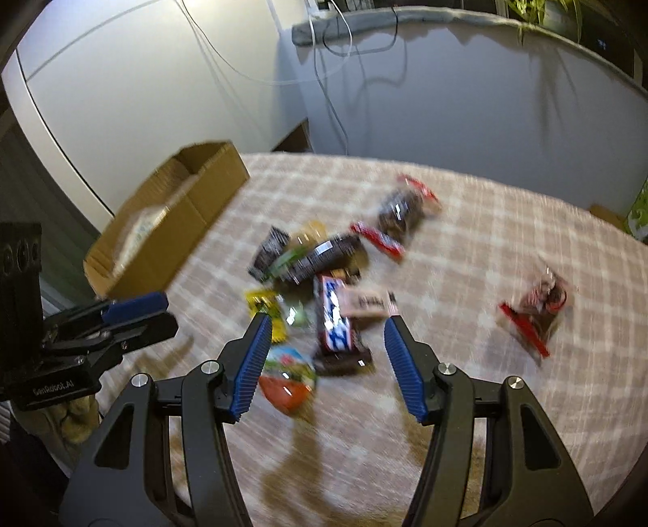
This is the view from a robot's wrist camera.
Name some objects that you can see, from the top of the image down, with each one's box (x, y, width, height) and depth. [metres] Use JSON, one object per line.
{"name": "cardboard box", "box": [83, 142, 166, 157], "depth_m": 0.273}
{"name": "clear red candy bag", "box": [350, 174, 91, 86], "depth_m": 0.206}
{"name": "dark brown candy bar", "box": [248, 226, 42, 57], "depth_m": 0.230}
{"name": "dark brown candy bar", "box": [279, 233, 81, 52], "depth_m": 0.191}
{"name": "yellow candy packet", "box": [245, 289, 42, 54], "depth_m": 0.199}
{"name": "dark brown candy bar", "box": [313, 349, 60, 27], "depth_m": 0.153}

